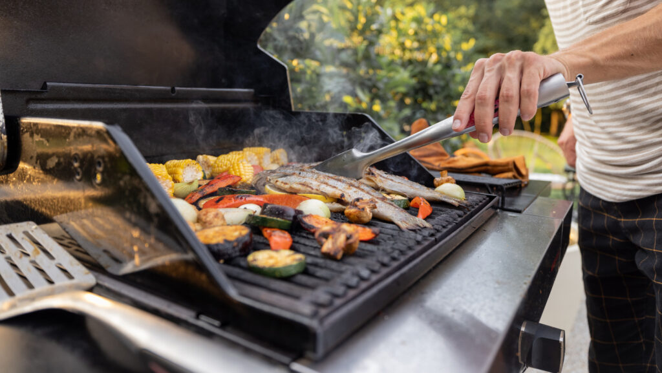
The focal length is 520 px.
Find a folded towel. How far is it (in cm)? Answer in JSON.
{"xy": [467, 161], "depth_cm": 106.1}
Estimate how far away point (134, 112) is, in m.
0.866
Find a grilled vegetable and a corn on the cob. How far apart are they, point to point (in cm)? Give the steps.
Grilled vegetable: pixel (255, 199), depth: about 72.5 cm
Corn on the cob: pixel (233, 160), depth: about 89.7 cm
Difference across the image: about 8.9 cm
Depth difference = 89.7 - 72.5 = 17.2 cm
Total distance = sqrt(difference across the image^2 + depth difference^2) = sqrt(8.9^2 + 17.2^2) = 19.4 cm
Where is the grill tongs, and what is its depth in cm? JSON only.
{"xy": [439, 131], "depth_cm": 69.6}
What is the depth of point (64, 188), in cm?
56.8
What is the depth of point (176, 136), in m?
0.952
